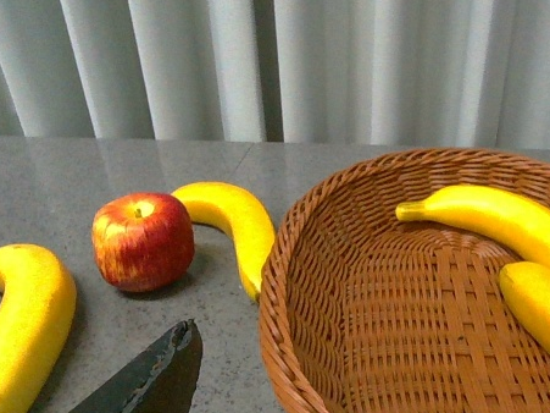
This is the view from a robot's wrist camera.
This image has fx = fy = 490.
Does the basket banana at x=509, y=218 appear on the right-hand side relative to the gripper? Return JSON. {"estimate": true}
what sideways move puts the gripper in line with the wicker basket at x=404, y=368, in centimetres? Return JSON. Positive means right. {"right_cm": 2.7}
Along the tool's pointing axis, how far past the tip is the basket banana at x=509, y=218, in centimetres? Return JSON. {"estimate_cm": 24.7}
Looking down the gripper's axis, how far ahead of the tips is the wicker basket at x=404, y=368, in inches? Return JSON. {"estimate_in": 5.0}
